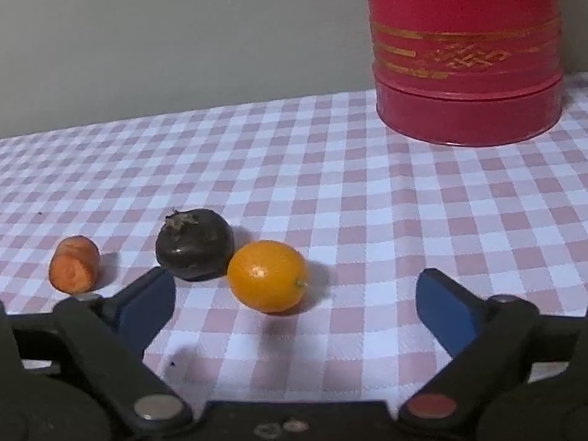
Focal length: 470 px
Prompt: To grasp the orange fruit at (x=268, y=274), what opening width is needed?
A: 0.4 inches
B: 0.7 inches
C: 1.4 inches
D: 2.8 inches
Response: C

